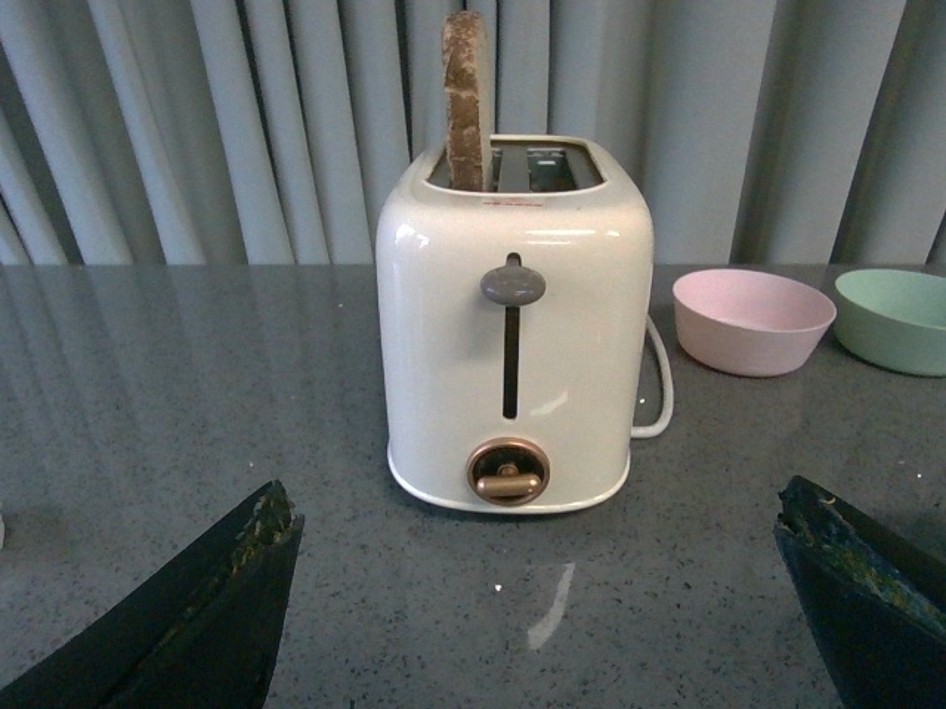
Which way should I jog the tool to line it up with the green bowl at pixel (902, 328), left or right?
Right!
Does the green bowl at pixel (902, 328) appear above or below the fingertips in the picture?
In the picture, the green bowl at pixel (902, 328) is above the fingertips.
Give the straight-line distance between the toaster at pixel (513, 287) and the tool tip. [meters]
0.12 m away.
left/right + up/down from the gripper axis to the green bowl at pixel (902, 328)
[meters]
Move 0.29 m to the right and 0.12 m down.
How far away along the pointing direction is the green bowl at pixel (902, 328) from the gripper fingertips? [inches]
Approximately 11 in.
